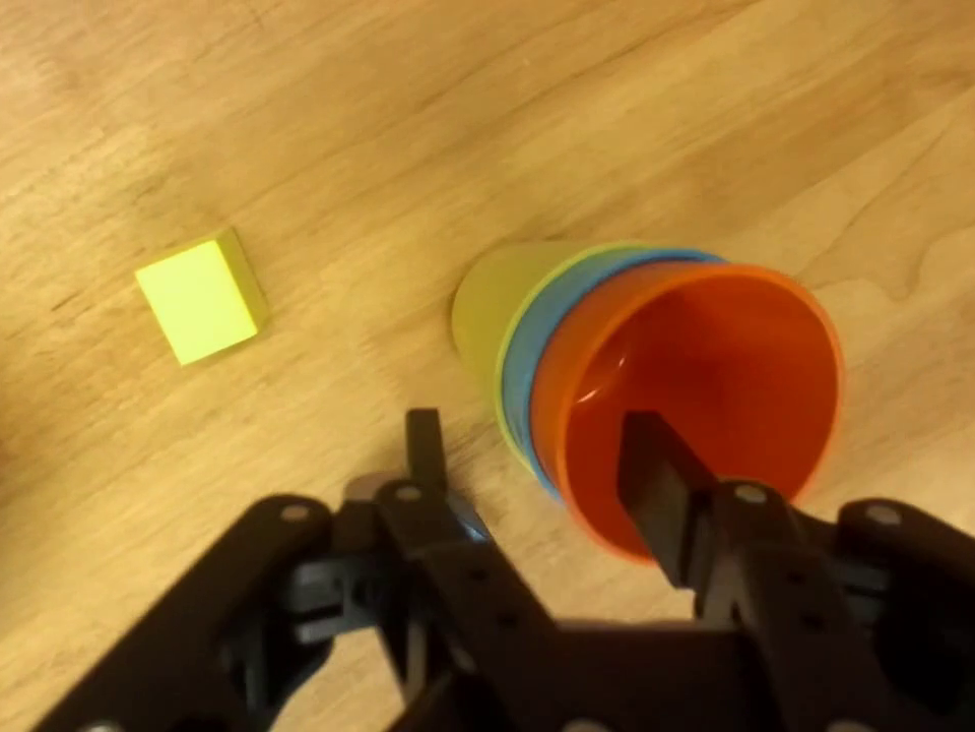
Query: Looking at a see-through print of this image from behind, is the orange cup at 697,342 to the right or left of the yellow cup at 507,278?
Result: left
Query: If the image were flipped top-to-bottom, would the orange cup at 697,342 lie to the right or left of the yellow cup at 507,278?
Result: right
